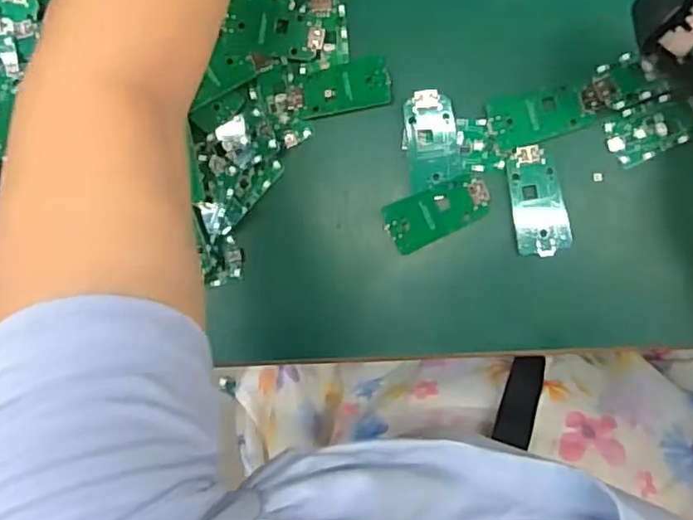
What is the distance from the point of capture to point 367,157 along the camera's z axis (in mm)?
385

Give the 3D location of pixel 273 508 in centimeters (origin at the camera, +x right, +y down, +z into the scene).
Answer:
(-2.3, 7.8, 21.0)

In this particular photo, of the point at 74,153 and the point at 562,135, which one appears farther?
the point at 562,135

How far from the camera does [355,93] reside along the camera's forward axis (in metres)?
0.380

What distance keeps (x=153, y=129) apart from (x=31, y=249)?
0.224 ft

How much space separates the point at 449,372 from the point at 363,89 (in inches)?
7.78

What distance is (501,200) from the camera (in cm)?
37.1

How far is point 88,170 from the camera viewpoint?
0.258 meters

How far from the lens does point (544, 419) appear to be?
15.60 inches

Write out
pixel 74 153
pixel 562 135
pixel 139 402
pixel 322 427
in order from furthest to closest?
pixel 322 427 > pixel 562 135 > pixel 74 153 > pixel 139 402

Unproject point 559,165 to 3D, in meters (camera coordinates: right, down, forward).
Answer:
(0.127, -0.056, 0.366)

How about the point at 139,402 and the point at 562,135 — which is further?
the point at 562,135

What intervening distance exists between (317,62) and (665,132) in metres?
0.212

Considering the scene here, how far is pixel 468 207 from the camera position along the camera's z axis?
14.73 inches

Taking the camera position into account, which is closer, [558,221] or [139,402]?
[139,402]

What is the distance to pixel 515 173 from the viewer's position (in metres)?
0.364

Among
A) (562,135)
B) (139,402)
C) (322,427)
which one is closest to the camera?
(139,402)

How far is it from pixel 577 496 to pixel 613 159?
0.616ft

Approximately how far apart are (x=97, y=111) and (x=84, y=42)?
2.9cm

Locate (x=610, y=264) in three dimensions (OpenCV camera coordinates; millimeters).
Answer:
(156, 2, 368)

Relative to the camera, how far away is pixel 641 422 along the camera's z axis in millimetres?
406

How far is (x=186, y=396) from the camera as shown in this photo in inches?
8.57

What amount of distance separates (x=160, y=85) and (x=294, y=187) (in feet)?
0.444
